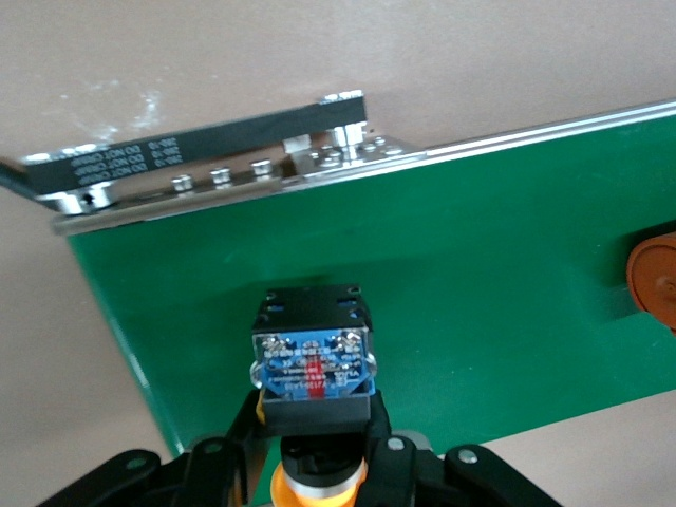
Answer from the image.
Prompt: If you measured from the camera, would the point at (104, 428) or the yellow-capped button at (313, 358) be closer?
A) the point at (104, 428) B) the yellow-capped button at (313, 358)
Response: B)

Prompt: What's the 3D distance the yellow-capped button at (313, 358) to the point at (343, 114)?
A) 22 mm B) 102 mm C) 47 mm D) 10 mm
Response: B)

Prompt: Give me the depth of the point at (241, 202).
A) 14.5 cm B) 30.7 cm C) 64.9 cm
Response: A)

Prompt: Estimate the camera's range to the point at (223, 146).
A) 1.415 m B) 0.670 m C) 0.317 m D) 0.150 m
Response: D)

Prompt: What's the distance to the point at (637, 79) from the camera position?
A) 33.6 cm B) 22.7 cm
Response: B)

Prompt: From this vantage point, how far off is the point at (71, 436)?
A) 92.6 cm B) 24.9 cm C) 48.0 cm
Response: B)

